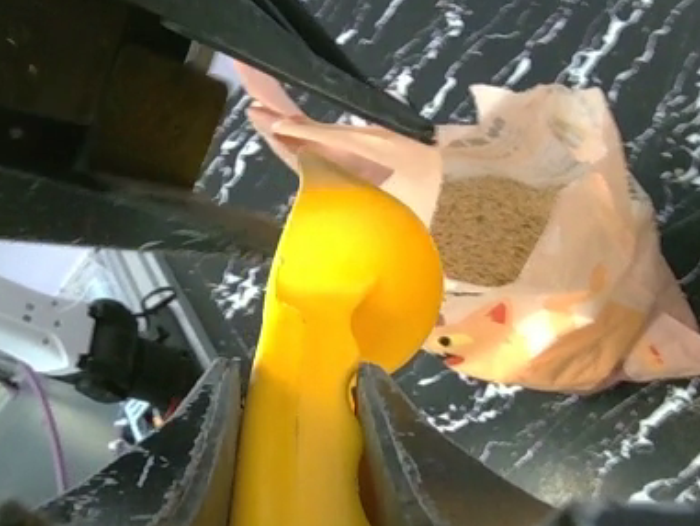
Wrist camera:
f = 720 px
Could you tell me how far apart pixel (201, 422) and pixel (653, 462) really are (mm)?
417
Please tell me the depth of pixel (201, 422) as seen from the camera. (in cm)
10.6
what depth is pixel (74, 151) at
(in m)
0.210
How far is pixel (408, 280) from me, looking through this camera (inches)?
7.3
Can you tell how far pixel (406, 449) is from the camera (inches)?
3.8
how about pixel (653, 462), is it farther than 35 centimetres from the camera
yes
